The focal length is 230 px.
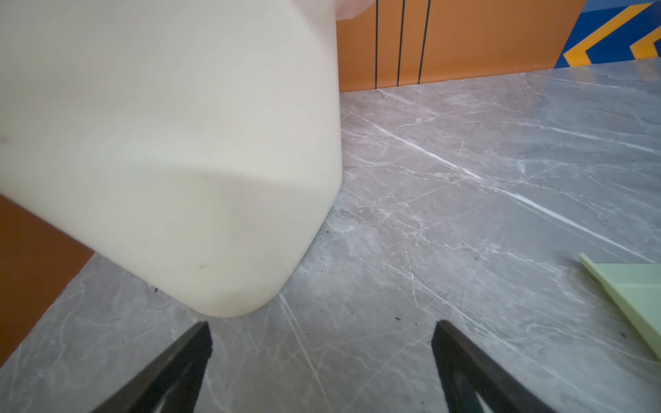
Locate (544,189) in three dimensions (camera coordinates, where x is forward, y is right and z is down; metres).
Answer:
(0.205, 0.197, -0.011)

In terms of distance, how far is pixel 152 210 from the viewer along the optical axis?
82 mm

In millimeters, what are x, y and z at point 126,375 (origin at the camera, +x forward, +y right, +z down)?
(161, -137, 113)

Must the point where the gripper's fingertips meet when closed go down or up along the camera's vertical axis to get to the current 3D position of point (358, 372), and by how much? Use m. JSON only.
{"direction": "down", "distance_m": 0.046}

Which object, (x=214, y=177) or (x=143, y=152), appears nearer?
(x=143, y=152)

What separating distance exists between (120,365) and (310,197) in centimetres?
17.7

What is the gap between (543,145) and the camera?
0.241 metres

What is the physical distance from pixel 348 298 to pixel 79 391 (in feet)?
0.640

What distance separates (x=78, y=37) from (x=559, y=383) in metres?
0.232

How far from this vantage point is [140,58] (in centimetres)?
5.9

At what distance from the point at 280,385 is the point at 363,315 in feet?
0.218

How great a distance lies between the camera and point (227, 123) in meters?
0.087

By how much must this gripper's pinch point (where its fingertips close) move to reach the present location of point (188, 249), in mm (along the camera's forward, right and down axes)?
(7, -58, -32)

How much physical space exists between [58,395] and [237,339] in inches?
4.99

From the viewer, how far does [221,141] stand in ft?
0.288

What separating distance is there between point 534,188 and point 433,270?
12.7 centimetres

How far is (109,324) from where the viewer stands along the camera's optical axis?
18.8 cm

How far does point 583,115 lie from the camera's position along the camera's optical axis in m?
0.261

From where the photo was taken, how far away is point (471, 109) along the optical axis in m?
0.304

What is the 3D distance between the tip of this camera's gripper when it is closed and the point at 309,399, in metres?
0.072

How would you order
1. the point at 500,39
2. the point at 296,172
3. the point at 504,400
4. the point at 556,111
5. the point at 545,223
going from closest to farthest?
the point at 504,400, the point at 296,172, the point at 545,223, the point at 556,111, the point at 500,39

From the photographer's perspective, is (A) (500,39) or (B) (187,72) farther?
(A) (500,39)

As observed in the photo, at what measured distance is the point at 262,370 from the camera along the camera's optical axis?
0.493 ft

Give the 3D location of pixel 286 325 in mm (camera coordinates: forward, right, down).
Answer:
(166, -26, 82)

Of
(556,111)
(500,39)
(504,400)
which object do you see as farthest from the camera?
(500,39)

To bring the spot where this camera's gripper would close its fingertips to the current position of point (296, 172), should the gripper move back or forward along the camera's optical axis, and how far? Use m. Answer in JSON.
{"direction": "forward", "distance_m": 0.046}

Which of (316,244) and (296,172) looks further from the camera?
(316,244)
